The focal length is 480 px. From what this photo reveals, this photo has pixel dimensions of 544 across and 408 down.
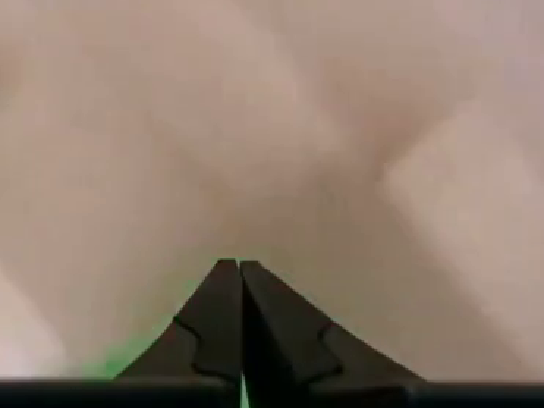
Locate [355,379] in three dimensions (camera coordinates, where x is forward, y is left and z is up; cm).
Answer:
(6.0, -1.0, -2.1)

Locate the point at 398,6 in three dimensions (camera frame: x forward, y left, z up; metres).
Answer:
(0.159, -0.039, 0.063)

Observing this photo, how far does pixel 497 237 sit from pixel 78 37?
16.1 cm

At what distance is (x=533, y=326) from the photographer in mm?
179

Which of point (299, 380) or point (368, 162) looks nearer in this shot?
point (299, 380)

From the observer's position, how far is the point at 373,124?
0.546 ft

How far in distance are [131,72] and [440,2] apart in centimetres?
10.4

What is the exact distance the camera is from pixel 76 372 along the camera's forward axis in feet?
0.623

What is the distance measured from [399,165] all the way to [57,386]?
0.491ft

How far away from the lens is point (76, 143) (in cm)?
17.0

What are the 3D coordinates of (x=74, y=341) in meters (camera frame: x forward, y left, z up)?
(0.187, 0.082, -0.057)

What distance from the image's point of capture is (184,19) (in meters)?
0.160

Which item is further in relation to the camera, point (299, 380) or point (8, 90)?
point (8, 90)

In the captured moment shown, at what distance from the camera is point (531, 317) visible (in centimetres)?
17.8

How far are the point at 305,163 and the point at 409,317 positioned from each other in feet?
0.220

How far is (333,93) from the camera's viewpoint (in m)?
0.165

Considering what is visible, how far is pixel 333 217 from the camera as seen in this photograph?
174 mm

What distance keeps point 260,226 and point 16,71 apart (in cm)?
10.7

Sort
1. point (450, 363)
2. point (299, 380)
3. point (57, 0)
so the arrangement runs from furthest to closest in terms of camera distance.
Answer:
1. point (450, 363)
2. point (57, 0)
3. point (299, 380)

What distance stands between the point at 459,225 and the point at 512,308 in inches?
1.38

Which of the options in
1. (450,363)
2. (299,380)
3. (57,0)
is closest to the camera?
(299,380)

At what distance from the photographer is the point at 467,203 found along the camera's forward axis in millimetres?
171
